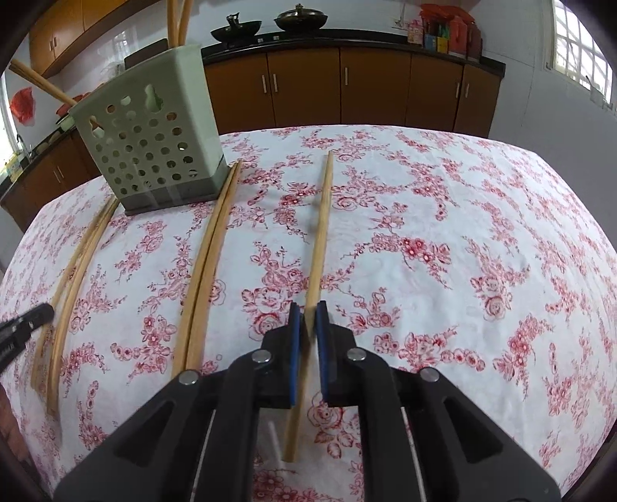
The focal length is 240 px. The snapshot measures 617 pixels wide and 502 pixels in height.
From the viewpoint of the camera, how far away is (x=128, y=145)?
14.7 centimetres

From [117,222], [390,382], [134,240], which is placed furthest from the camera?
[117,222]

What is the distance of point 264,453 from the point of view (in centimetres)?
8.2

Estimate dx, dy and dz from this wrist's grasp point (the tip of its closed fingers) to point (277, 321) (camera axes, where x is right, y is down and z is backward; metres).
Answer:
(-0.018, 0.002, 0.000)

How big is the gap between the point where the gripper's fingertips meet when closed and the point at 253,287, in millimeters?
41

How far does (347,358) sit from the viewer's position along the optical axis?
0.078 meters

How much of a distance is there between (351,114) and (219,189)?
4.169ft

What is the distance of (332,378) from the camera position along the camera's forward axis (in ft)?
0.237

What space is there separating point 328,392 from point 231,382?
3.2cm

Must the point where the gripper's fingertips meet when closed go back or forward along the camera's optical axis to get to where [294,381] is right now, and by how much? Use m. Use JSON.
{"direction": "back", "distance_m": 0.057}

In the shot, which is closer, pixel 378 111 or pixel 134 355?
pixel 134 355

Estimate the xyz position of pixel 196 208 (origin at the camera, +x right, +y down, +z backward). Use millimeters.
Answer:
(-103, -40, -200)

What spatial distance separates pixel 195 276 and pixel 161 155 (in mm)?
113

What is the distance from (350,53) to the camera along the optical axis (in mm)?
897

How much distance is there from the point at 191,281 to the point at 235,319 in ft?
0.137

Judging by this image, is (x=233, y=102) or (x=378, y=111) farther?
(x=378, y=111)

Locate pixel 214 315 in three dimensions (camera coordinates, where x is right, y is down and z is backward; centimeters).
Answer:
(-5.6, 3.8, -13.2)

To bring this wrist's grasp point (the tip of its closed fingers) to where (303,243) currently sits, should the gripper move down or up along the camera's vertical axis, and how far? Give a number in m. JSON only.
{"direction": "up", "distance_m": 0.042}

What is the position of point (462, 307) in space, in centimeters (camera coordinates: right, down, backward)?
(9.8, 3.5, -12.4)

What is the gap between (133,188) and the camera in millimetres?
185

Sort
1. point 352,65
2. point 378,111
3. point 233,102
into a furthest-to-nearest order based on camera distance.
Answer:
point 378,111 > point 233,102 > point 352,65

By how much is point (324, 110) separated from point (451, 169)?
117.2 centimetres

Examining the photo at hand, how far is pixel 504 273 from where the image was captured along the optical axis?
0.443 feet

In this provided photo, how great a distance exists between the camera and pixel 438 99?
106.7 cm

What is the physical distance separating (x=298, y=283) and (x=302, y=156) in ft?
0.528

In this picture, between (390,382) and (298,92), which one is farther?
(298,92)

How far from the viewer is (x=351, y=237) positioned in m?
0.166
